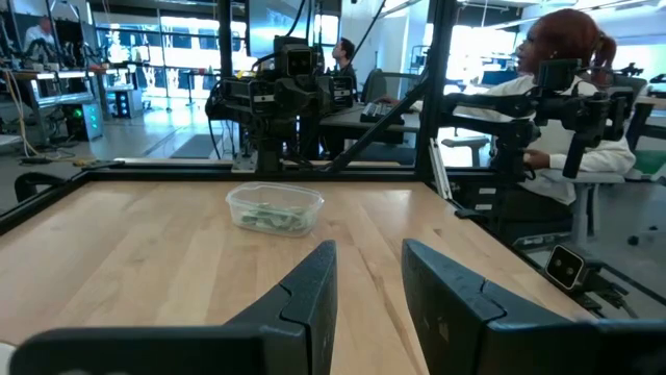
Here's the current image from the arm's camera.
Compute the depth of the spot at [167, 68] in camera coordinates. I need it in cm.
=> Somewhere near 449.5 centimetres.
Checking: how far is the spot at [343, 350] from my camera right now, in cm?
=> Somewhere near 30.6 centimetres.
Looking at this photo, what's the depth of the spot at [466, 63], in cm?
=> Roughly 436.7 centimetres.
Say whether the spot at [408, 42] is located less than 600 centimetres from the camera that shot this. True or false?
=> True
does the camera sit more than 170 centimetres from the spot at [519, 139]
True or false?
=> False
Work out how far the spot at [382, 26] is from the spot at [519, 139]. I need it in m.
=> Close to 4.109 metres.
